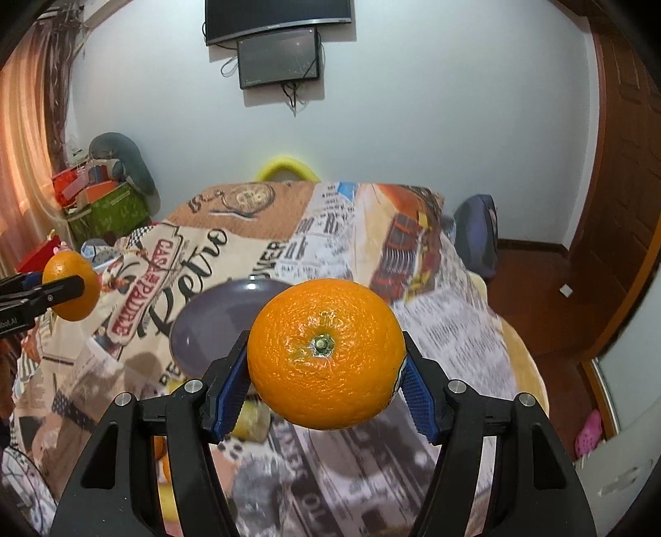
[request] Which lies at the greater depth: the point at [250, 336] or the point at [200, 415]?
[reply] As for the point at [250, 336] and the point at [200, 415], the farther away is the point at [250, 336].
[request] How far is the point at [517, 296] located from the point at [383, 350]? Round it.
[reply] Between the point at [517, 296] and the point at [383, 350], the distance is 147 cm.
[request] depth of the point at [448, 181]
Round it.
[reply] Relative to the camera, the point at [448, 181] sits at a depth of 124 cm.
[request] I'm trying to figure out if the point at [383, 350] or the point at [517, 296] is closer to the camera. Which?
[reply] The point at [383, 350] and the point at [517, 296] differ in depth, and the closer of them is the point at [383, 350].
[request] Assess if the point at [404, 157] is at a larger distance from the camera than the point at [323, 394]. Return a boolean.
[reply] true
